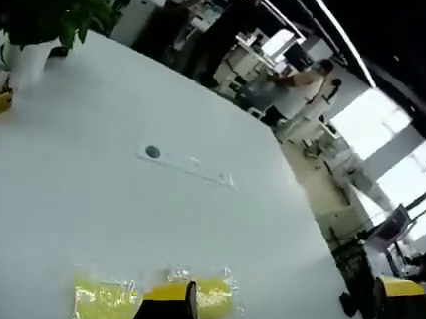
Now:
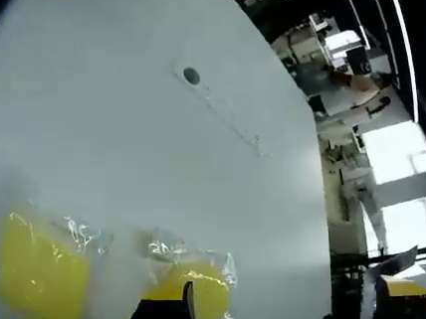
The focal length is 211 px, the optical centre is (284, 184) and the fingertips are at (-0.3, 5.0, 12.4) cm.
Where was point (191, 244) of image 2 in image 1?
[201, 269]
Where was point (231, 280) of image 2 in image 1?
[235, 286]
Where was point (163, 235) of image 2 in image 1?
[176, 266]
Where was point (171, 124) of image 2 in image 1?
[154, 193]
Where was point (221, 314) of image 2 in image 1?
[233, 314]
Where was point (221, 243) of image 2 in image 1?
[223, 261]
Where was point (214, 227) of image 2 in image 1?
[212, 251]
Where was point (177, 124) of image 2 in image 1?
[158, 191]
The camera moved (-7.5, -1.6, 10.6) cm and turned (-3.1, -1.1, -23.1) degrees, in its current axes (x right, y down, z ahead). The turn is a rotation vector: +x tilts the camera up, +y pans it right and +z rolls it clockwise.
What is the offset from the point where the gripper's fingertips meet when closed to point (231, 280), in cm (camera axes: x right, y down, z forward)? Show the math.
In image 1: (235, 286)
Lens distortion: significant, but it mostly cancels in the depth
Corrected for the turn = (235, 286) rotated by (3.1, 1.1, 23.1) degrees = (207, 246)
Shift in y = 246 - 280 = -34 px
Pixels from centre = 246 - 184 = 62 px
Depth = (focal length × move down - pixels from centre × move ahead) / shift = (211 × (-1.6) - 62 × 10.6) / (-34) = (-337.6 - 657.2) / (-34) = -994.8 / (-34) = 29.3 cm
Right of the camera ≈ -8.2 cm
Down from the camera ≈ 14.7 cm
Offset = (right, down, depth) - fingertips = (-8.2, 14.7, 29.3) - (-0.3, 5.0, 12.4) = (-7.9, 9.7, 16.9) cm
Would closing now pinch that exact spot? no
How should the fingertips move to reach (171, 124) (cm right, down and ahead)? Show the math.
In image 1: (154, 193)
Lens distortion: too large to triangulate
Depth by eye ≈ 27.3 cm
Right of the camera ≈ -16.8 cm
Down from the camera ≈ -9.0 cm
Offset = (right, down, depth) - fingertips = (-16.8, -9.0, 27.3) - (-0.3, 5.0, 12.4) = (-16.5, -14.0, 14.9) cm
Would closing now pinch that exact spot? no
